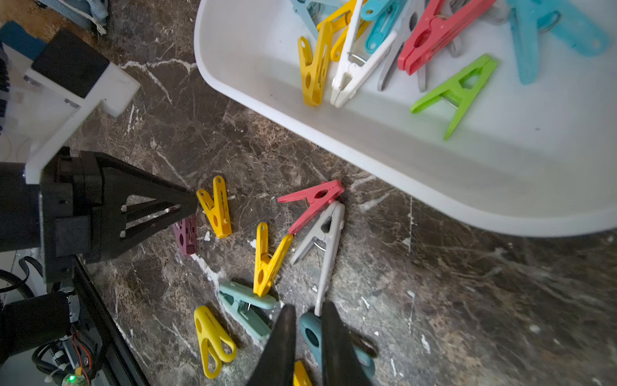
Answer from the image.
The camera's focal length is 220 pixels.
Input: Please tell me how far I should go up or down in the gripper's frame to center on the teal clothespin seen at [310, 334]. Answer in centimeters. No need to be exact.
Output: Move 7 cm down.
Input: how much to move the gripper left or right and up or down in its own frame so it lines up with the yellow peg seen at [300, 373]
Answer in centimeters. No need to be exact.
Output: It's 1 cm left and 10 cm down.
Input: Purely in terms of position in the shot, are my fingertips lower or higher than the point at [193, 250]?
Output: The fingertips are lower in the shot.
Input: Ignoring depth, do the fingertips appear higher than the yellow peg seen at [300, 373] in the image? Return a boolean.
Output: True.
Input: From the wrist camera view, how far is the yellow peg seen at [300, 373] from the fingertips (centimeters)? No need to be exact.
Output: I'd put it at 11 cm.
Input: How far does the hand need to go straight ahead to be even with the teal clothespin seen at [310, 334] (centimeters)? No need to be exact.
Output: Around 4 cm forward.
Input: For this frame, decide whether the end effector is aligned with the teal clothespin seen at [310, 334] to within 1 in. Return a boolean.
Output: false
